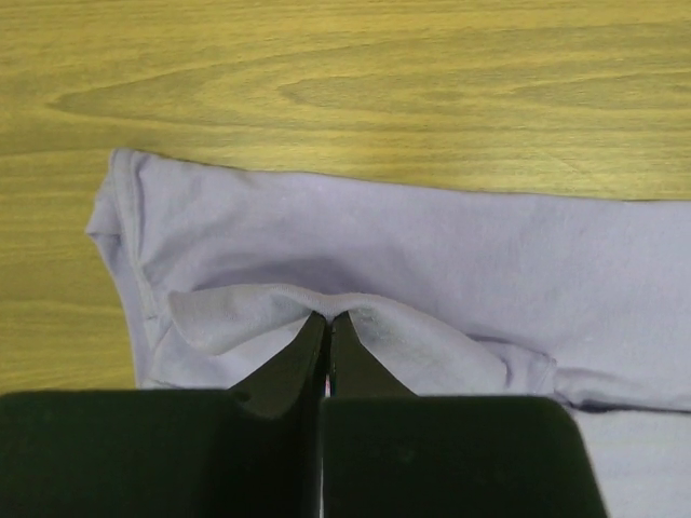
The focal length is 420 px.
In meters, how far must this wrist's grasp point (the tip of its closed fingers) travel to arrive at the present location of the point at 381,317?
0.027

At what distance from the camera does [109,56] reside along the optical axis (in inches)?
8.31

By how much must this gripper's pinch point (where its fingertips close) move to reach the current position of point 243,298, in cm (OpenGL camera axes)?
(-3.6, 0.5, -2.3)

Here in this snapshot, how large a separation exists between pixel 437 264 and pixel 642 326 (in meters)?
0.111

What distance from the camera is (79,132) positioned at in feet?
0.720

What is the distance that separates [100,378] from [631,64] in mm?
325

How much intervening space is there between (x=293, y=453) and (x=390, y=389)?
3.2cm

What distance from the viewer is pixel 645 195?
0.675 feet

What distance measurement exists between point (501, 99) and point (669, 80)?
77 millimetres

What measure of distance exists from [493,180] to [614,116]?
0.207 feet

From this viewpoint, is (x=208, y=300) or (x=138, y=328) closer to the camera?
(x=208, y=300)

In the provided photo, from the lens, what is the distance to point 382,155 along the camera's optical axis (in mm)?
211

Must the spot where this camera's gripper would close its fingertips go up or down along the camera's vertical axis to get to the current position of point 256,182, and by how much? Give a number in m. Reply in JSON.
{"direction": "up", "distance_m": 0.061}

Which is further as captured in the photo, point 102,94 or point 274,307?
point 102,94

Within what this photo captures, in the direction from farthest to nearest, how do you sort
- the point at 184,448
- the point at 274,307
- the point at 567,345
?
1. the point at 567,345
2. the point at 274,307
3. the point at 184,448

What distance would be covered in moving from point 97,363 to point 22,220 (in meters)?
0.090

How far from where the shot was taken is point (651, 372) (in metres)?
0.221

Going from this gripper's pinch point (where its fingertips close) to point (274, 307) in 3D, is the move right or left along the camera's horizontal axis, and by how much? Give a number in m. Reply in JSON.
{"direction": "left", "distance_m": 0.023}

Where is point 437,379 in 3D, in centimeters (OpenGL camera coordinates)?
(4.3, -5.5, -20.3)

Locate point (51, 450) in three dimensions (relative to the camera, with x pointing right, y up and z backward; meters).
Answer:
(-0.022, -0.014, -0.031)

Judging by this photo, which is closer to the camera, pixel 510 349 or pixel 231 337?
pixel 231 337

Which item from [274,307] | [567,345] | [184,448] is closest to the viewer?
[184,448]

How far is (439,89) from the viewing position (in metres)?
0.203

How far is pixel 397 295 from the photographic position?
0.224 m

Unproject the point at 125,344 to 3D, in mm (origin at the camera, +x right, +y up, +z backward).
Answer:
(-128, -46, -242)

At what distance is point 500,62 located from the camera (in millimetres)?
199

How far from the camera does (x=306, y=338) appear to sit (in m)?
0.112
